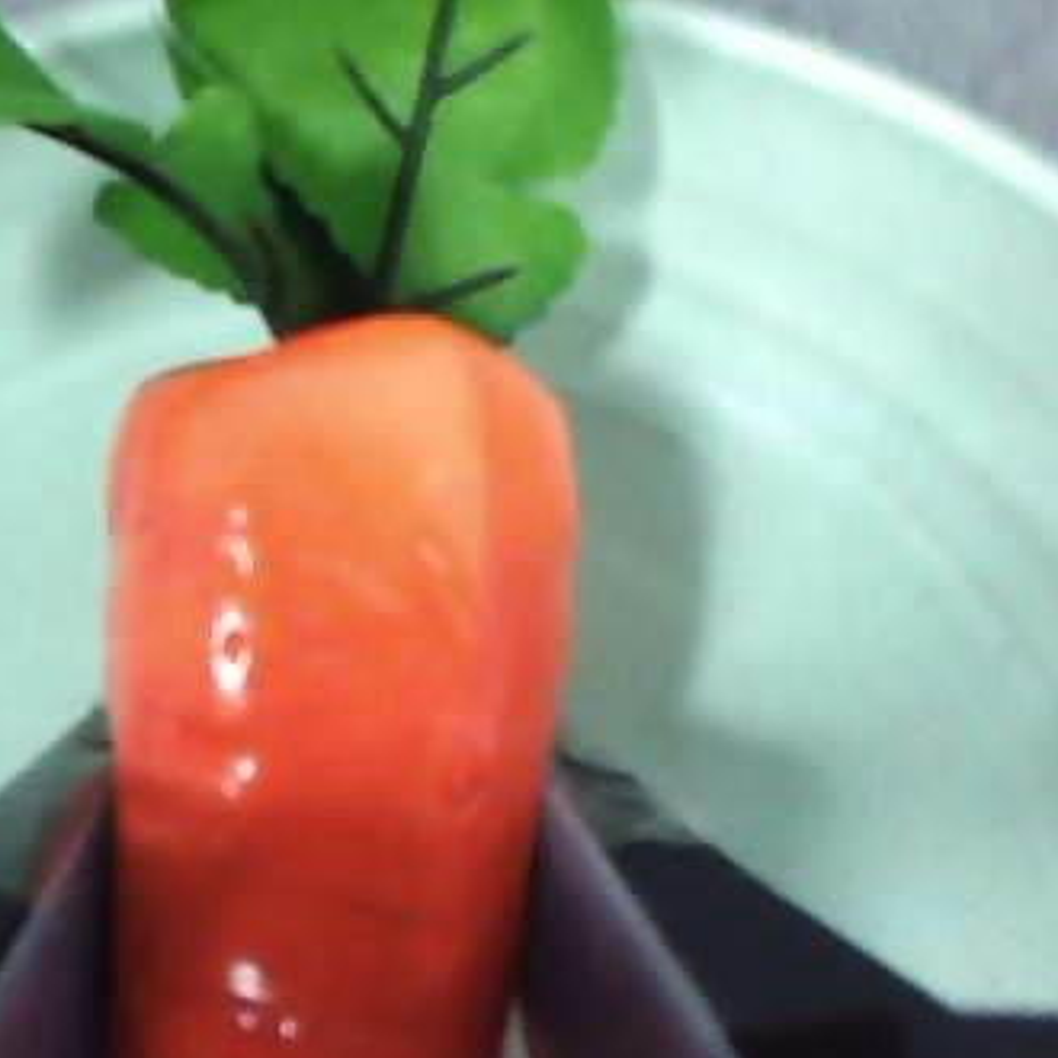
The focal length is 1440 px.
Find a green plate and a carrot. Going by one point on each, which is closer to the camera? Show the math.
Green plate: pixel (957, 488), depth ≈ 13.7 cm
Carrot: pixel (344, 504), depth ≈ 10.0 cm
Comparison: 10.0 < 13.7
Closer: carrot
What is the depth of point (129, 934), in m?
0.10
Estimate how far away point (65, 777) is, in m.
0.11
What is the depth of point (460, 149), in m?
0.13
